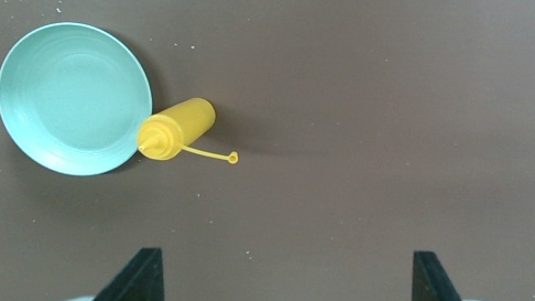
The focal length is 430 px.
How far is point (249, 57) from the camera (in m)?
0.558
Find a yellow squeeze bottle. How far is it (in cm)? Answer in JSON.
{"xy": [166, 133], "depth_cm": 42.0}
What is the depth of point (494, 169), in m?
0.585
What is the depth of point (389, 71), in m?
0.562
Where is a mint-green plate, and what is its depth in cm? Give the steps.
Location: (73, 92)
Opposite edges: (45, 167), (99, 30)
Span in pixels = sqrt((99 - 45)^2 + (167 - 30)^2) = 147 px
Physical span ≈ 19.5 cm
Distance from the camera = focal length * physical span / span in pixels = 430 * 19.5 / 147 = 57.0 cm
